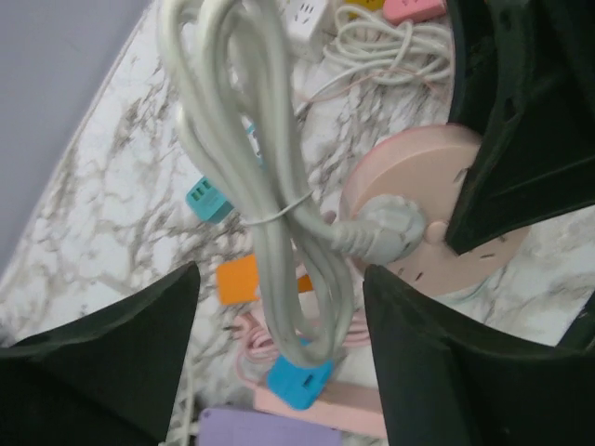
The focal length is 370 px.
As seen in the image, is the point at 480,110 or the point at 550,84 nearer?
the point at 550,84

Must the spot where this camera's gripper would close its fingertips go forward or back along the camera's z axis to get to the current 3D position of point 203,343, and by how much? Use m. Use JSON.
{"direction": "back", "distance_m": 0.077}

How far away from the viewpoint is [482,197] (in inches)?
6.79

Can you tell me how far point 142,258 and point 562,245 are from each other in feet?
1.727

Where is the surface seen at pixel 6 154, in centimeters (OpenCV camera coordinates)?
(-43.2, -10.7, 52.9)

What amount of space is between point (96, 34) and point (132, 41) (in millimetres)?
51

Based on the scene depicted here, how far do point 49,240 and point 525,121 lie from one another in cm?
66.8

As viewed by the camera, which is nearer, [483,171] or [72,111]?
[483,171]

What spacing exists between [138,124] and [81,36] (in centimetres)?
14.7

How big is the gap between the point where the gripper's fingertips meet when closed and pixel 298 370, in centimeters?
27.5

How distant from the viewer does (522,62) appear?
129mm

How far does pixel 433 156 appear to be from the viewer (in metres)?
0.171

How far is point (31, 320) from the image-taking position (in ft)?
1.909

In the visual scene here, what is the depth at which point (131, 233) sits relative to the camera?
539 millimetres

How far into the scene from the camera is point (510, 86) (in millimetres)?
141

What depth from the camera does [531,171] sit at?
16.3 centimetres

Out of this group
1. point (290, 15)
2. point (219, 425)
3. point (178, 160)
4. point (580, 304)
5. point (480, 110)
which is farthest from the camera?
point (178, 160)

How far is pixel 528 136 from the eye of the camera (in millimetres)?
153

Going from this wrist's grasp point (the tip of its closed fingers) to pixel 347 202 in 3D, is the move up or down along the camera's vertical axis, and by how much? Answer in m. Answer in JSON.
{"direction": "up", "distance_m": 0.033}

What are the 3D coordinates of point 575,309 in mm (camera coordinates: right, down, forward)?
(280, 84, 366)

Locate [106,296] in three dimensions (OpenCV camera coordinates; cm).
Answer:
(-27.0, 9.7, 50.3)

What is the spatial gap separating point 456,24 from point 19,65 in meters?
0.561

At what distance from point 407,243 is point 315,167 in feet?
0.996

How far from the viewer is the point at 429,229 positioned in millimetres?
192

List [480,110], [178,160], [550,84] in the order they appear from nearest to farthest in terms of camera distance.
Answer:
[550,84]
[480,110]
[178,160]

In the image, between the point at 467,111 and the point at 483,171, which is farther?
the point at 467,111

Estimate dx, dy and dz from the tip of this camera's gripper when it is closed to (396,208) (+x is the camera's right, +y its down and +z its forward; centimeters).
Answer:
(5.3, -2.8, 2.6)
